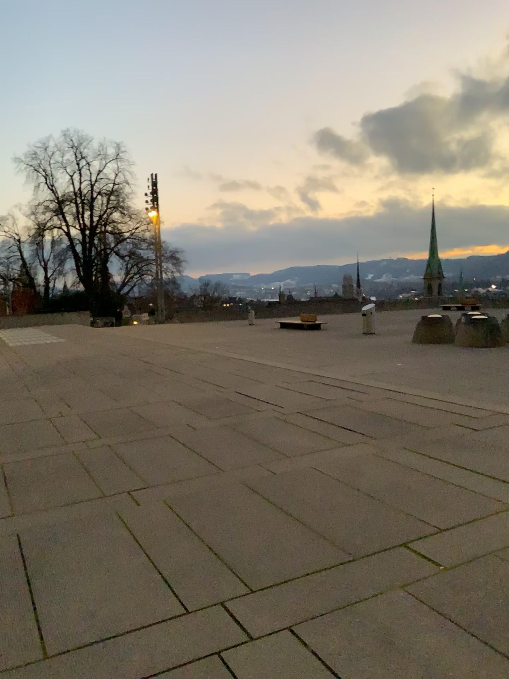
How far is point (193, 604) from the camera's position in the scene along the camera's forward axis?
315 cm

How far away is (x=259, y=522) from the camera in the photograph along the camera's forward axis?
4203 millimetres

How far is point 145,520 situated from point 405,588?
2.05m

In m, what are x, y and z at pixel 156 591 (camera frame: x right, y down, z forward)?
(-0.57, 1.52, 3.32)

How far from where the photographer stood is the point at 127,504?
15.4 feet

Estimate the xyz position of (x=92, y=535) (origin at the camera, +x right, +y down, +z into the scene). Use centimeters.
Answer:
(-117, 148, 411)

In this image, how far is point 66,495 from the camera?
489cm

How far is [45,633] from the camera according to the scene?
115 inches

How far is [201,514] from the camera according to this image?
14.5 feet

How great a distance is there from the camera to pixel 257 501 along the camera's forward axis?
181 inches

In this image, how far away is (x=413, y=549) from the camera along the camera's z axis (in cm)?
367

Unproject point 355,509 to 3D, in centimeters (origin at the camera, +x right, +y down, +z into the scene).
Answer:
(78, 136, 433)

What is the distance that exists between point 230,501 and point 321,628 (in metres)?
1.84

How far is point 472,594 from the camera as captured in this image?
312 centimetres
